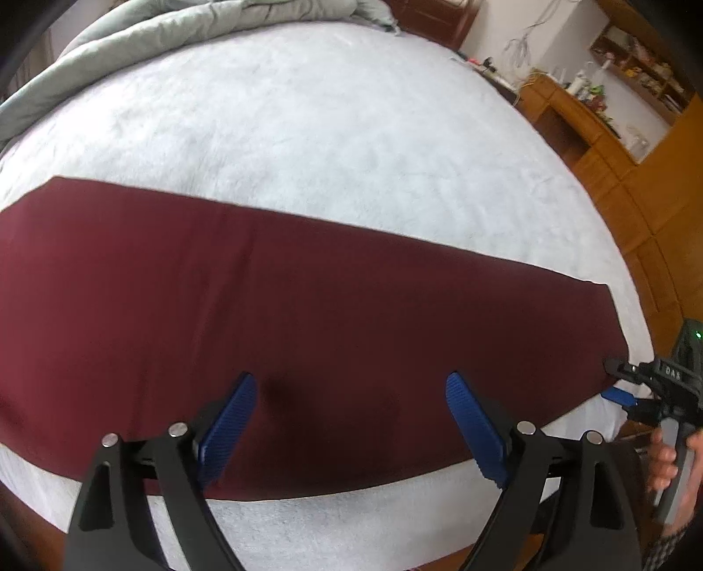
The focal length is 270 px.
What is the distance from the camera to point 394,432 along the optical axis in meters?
0.135

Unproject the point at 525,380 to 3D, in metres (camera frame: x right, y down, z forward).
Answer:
(0.144, 0.063, 0.173)

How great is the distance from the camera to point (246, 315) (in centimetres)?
14.4

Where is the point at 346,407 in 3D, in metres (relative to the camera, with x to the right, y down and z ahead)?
(0.001, 0.056, 0.135)

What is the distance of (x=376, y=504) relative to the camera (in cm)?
12.6

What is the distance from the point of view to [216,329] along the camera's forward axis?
0.448ft

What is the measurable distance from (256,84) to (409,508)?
1.702 ft

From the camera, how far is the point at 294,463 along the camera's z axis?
0.390 ft

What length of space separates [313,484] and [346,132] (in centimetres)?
33.1

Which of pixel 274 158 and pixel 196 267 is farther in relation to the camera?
pixel 274 158

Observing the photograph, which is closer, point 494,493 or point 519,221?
point 494,493

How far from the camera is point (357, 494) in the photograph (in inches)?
5.00

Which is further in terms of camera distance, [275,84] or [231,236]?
[275,84]

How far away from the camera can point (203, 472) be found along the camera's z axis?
0.056m

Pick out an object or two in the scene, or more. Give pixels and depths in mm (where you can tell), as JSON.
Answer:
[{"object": "white bed", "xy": [307, 131], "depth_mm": 253}, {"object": "grey duvet", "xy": [175, 39]}]

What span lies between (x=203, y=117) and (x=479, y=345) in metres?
0.367

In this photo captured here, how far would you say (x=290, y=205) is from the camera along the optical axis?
198 millimetres

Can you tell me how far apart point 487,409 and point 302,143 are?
0.897ft
